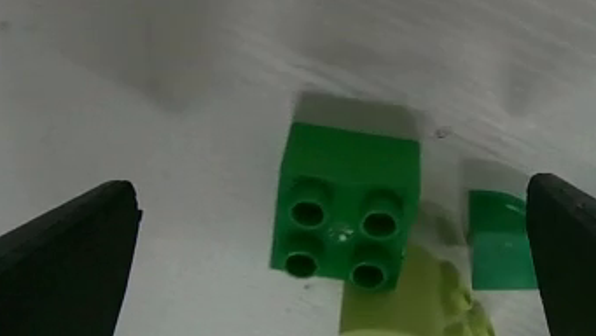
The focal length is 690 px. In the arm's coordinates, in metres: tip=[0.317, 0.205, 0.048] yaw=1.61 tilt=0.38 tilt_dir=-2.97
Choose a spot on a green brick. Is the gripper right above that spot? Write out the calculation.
Green brick: at (348, 189)
Where the gripper would land: (332, 179)
Gap right in the image ~ 0.003 m
Gap up in the image ~ -0.003 m
Image right, in the arm's axes = (cos(yaw), sin(yaw)) = (cos(1.61), sin(1.61)) = (-0.039, 0.999)
Image up, in the arm's axes = (-sin(yaw), cos(yaw)) = (-0.999, -0.039)
Move = gap right * image right + gap up * image up = 0.003 * (-0.039, 0.999) + (-0.003) * (-0.999, -0.039) = (0.003, 0.003) m
Goal = tip + move = (0.317, 0.205) + (0.003, 0.003) = (0.320, 0.208) m
Distance to move = sqrt(0.003**2 + 0.003**2) = 0.004 m
Lined up (within 0.02 m)? 0.004 < 0.02, so yes
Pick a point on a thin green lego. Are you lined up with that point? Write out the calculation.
Thin green lego: at (497, 216)
Where the gripper would land: (332, 179)
Gap right in the image ~ 0.039 m
Gap up in the image ~ -0.019 m
Image right, in the arm's axes = (cos(yaw), sin(yaw)) = (cos(1.61), sin(1.61)) = (-0.039, 0.999)
Image up, in the arm's axes = (-sin(yaw), cos(yaw)) = (-0.999, -0.039)
Move = gap right * image right + gap up * image up = 0.039 * (-0.039, 0.999) + (-0.019) * (-0.999, -0.039) = (0.017, 0.040) m
Goal = tip + move = (0.317, 0.205) + (0.017, 0.040) = (0.334, 0.245) m
Distance to move = sqrt(0.017**2 + 0.040**2) = 0.043 m
Lined up (within 0.02 m)? 0.043 >= 0.02, so no
